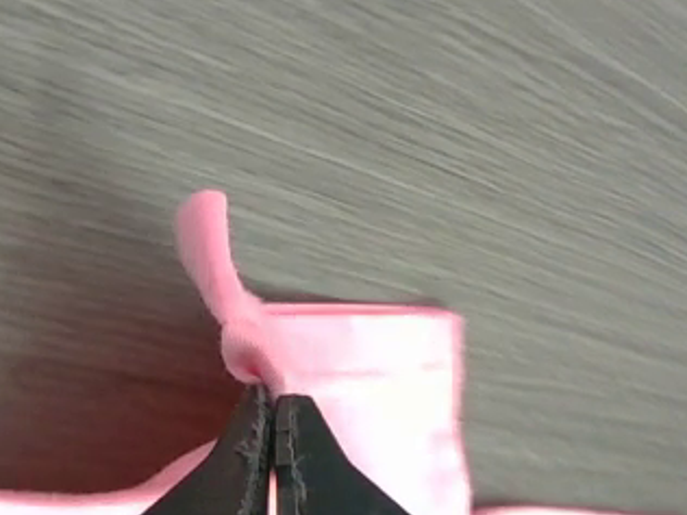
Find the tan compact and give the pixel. No tan compact in view.
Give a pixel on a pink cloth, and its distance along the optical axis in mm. (351, 374), 258 mm
